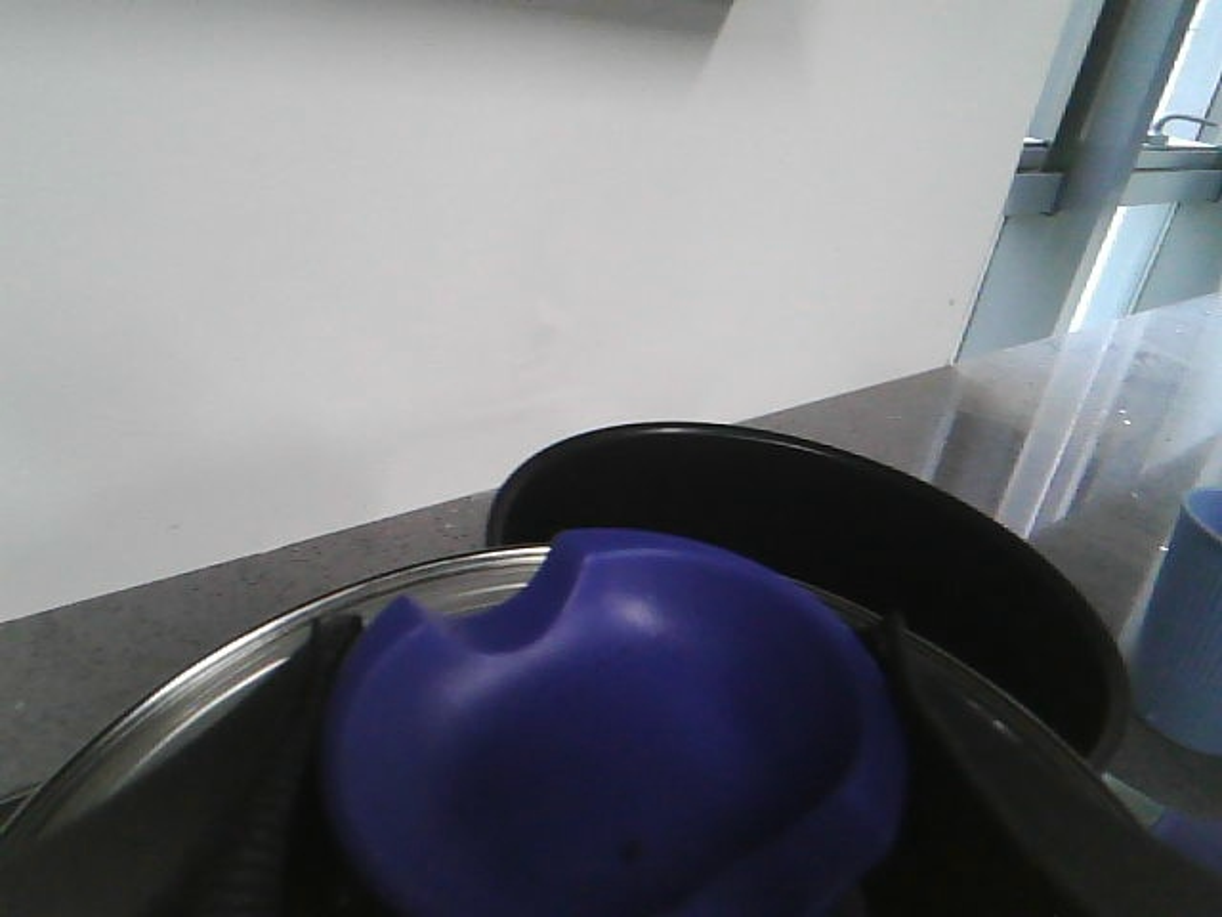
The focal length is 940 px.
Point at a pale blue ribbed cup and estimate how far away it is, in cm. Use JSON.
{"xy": [1177, 654], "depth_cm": 42.3}
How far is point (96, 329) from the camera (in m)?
0.36
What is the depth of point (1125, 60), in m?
1.38
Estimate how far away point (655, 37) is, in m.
0.47
